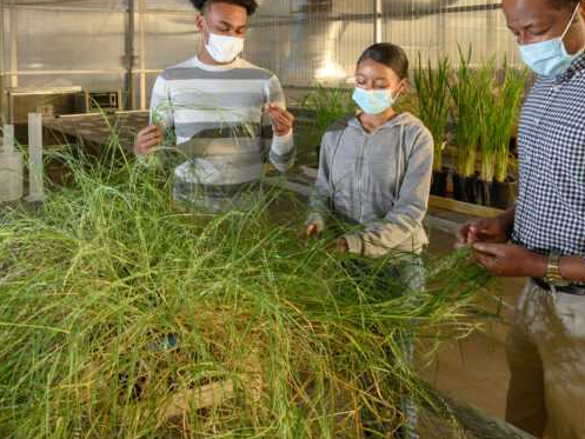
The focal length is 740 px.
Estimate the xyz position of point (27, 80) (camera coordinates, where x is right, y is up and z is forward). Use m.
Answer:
(-3.59, 1.88, 9.91)

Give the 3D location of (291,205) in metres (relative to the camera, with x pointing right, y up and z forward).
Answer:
(-0.01, 0.04, 2.11)

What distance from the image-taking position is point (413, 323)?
1.04 meters

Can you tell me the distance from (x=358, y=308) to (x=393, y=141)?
2.99 feet

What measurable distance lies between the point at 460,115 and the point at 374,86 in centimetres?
114

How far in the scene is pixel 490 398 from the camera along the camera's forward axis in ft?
10.0

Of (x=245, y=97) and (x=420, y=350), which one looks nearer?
(x=420, y=350)

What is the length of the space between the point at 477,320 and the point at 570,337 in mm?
181

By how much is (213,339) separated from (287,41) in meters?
9.10

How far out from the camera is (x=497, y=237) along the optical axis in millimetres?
1507

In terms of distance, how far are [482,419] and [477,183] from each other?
78.2 inches

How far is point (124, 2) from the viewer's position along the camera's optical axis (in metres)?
10.7

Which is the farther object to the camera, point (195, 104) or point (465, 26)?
point (465, 26)

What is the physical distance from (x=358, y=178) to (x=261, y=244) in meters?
0.86

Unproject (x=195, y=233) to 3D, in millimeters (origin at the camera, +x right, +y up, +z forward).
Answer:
(-145, -21, 1102)

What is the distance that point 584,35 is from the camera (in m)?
1.29

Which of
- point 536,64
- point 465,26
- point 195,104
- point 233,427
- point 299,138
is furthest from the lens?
point 465,26

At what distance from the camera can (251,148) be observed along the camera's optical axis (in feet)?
6.74

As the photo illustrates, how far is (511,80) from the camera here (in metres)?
3.13

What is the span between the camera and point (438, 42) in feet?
24.8

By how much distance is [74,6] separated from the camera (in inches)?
405

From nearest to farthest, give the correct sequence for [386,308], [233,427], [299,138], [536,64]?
1. [233,427]
2. [386,308]
3. [536,64]
4. [299,138]

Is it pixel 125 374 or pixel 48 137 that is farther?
pixel 48 137
